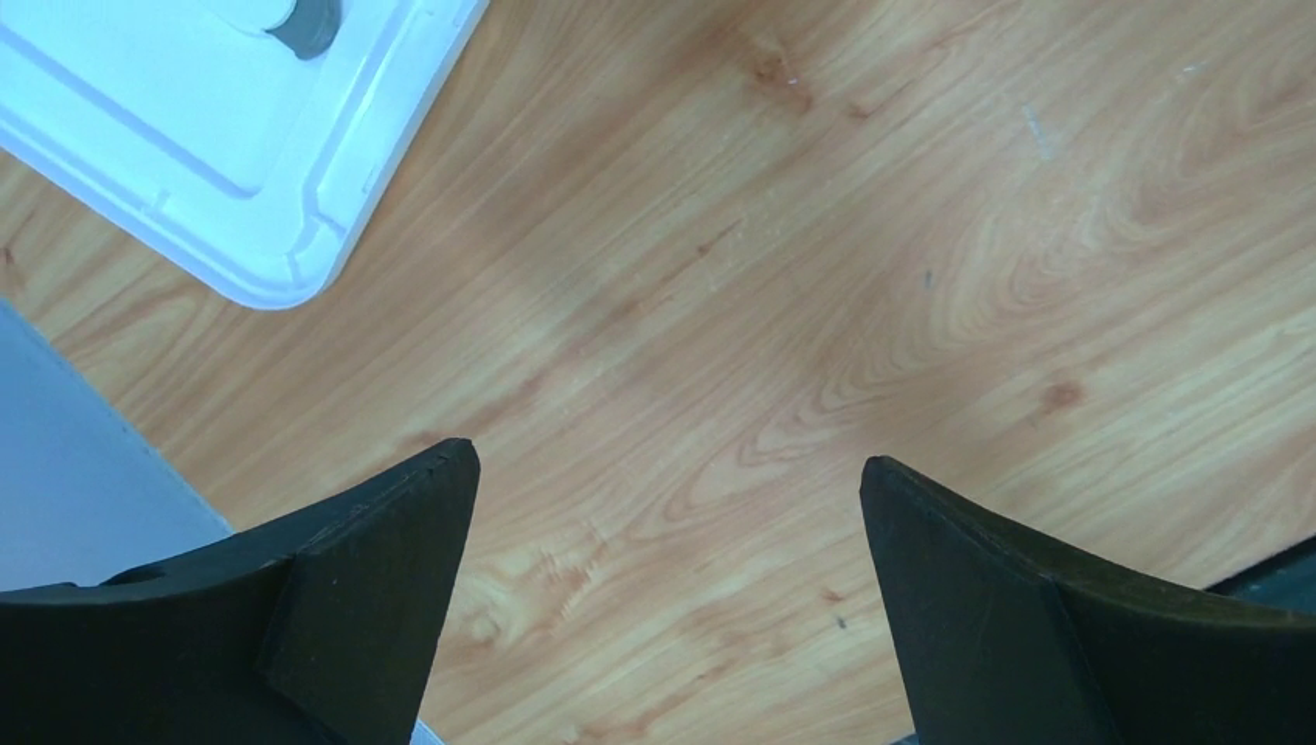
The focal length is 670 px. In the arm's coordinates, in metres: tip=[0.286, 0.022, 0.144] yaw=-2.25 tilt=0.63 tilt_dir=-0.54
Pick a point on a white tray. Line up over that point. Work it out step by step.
White tray: at (225, 143)
Spot straight below the gripper: (704, 344)
Offset right in the image ~ -0.195 m
Offset up in the image ~ 0.078 m
Image right, in the arm's axes = (cos(yaw), sin(yaw)) = (cos(-2.25), sin(-2.25)) = (-0.628, -0.778)
Image up, in the arm's axes = (-sin(yaw), cos(yaw)) = (0.778, -0.628)
Move = offset right * image right + offset up * image up = -0.195 * (-0.628, -0.778) + 0.078 * (0.778, -0.628) = (0.183, 0.103) m
Goal = tip + move = (0.286, 0.022) + (0.183, 0.103) = (0.469, 0.125) m
Length of the move = sqrt(0.183**2 + 0.103**2) = 0.210 m
Lined up already (within 0.02 m)? 0.210 >= 0.02, so no
